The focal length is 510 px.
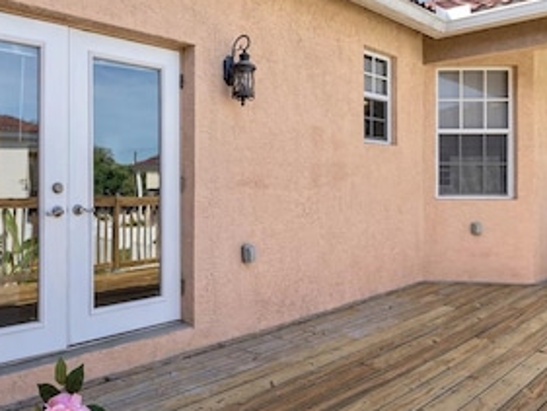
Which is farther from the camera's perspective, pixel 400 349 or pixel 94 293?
pixel 400 349

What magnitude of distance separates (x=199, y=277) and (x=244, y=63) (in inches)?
70.3

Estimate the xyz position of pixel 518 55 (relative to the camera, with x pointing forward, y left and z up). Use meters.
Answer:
(6.84, -3.04, 1.92)

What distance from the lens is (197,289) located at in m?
4.13

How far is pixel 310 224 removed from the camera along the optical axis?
5230 mm

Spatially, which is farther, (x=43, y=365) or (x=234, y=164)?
(x=234, y=164)

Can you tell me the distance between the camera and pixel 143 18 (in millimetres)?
3599

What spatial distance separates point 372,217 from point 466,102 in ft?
7.56

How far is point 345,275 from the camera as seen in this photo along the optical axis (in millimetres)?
5746

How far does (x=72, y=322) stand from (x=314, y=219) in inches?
103

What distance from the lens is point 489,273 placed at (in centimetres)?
706

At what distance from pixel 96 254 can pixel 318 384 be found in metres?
1.79

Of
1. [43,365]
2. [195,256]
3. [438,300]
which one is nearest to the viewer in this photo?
[43,365]

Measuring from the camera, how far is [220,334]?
4371 millimetres

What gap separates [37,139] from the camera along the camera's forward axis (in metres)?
3.18

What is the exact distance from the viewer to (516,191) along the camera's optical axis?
23.0 ft

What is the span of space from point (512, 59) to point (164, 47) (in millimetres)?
4905

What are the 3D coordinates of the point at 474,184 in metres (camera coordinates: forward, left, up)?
(7.18, -2.58, 0.31)

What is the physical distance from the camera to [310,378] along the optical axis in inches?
147

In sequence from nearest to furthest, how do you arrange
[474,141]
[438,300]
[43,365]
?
[43,365], [438,300], [474,141]

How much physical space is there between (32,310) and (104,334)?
59 cm

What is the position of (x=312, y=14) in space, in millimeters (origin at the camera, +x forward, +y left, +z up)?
(5124, -359, 1924)

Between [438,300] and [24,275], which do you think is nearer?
[24,275]
